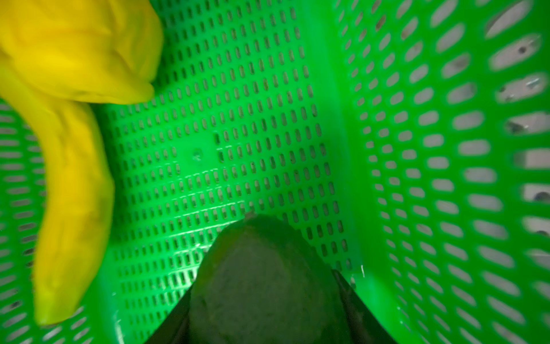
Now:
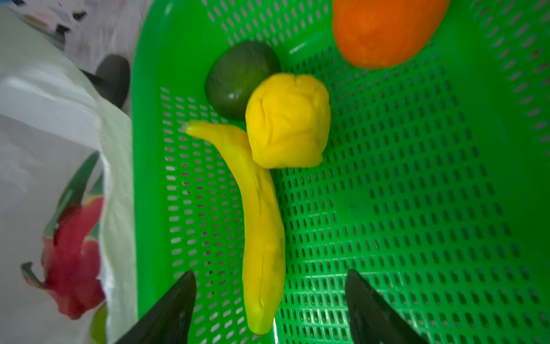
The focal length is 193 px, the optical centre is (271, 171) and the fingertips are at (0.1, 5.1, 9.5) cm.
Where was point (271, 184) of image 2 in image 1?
[90, 127]
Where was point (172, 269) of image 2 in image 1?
out of view
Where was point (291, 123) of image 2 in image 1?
[48, 12]
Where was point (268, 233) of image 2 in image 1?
[76, 192]
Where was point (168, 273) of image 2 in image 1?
out of view
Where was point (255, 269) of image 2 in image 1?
[49, 241]
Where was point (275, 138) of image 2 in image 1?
[25, 34]
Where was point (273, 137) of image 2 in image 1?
[22, 32]
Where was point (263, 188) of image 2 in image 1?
[72, 131]
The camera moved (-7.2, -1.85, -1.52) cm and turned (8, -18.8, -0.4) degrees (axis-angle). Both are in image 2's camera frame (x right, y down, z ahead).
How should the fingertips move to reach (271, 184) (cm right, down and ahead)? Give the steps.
In image 1: (90, 127)
Lens distortion: small
With the camera's turn undone = (90, 127) rotated by (-8, 18.8, 0.4) degrees = (186, 160)
Shift in x = 186 − 271 = -85 px
Pixels from centre = 186 − 271 = -85 px
Depth = (focal length × move right − pixels from centre × move ahead) ÷ shift = (193 × (-7.2) − (-85) × (-1.52)) ÷ (-85) = (-1389.6 − 129.2) ÷ (-85) = -1518.8 ÷ (-85) = 17.9 cm
Right of the camera = (x − centre x) × depth ÷ focal length = (271 − 271) × 17.9 ÷ 193 = 0.0 cm
Down from the camera = (y − centre y) × depth ÷ focal length = (184 − 171) × 17.9 ÷ 193 = 1.2 cm
Offset = (right, down, depth) − fingertips = (0.0, 1.2, 17.9) − (0.1, 5.1, 9.5) = (-0.1, -3.9, 8.4) cm
Between the fingers? no
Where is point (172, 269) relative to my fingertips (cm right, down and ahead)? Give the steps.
In image 1: out of view, so can't triangulate
Depth ≈ 13.2 cm
Right of the camera ≈ -6.8 cm
Down from the camera ≈ 6.3 cm
Offset = (right, down, depth) − fingertips = (-6.8, 6.3, 13.2) − (0.1, 5.1, 9.5) = (-6.9, 1.2, 3.7) cm
Between the fingers? no
